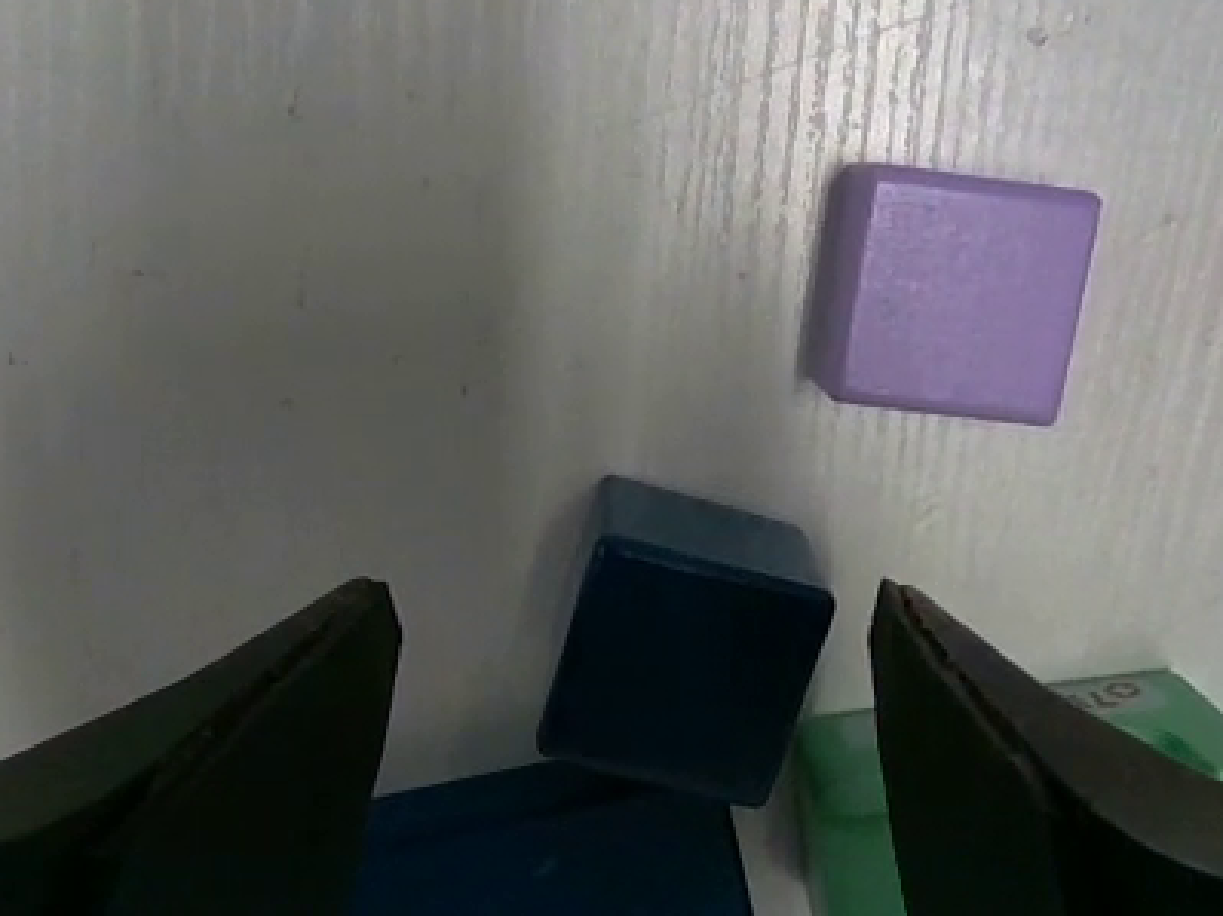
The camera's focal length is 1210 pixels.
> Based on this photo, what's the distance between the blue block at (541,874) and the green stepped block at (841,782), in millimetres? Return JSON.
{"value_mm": 44}
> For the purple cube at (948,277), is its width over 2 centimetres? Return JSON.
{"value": true}
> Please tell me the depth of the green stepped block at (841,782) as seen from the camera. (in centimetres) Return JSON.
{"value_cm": 16.0}
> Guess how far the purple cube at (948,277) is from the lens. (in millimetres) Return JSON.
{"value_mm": 148}
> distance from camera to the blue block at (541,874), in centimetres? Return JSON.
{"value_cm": 16.6}
